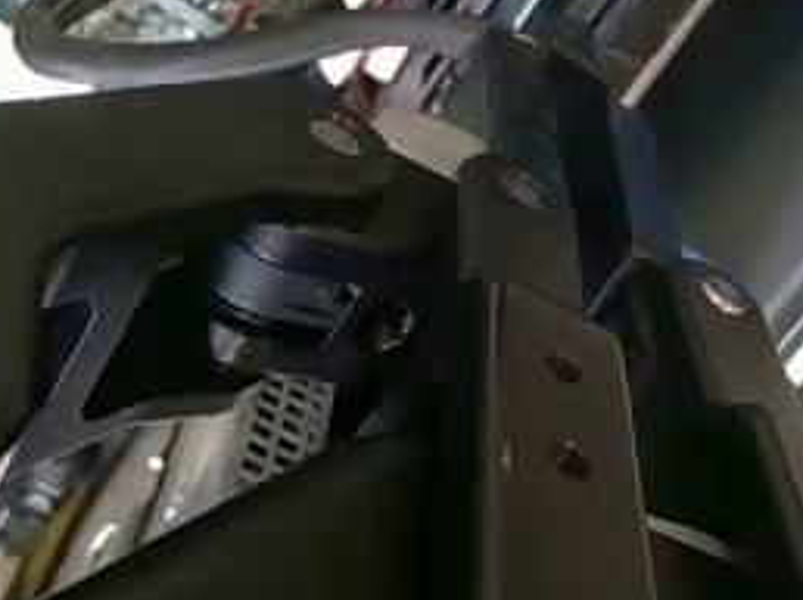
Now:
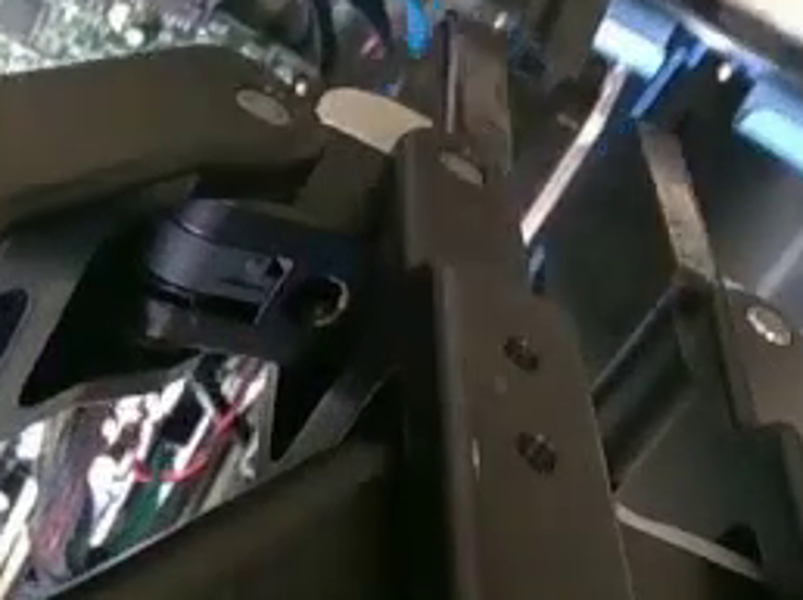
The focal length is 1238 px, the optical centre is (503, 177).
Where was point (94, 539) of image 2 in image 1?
hidden
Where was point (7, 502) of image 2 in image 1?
out of view
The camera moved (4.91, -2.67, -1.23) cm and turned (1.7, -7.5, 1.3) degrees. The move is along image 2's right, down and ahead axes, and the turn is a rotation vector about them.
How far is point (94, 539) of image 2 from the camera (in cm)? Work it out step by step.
Same point in image 1: hidden, so can't triangulate
Depth ≈ 33.5 cm
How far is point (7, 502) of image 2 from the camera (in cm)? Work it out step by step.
Same point in image 1: out of view, so can't triangulate
Depth ≈ 39.5 cm
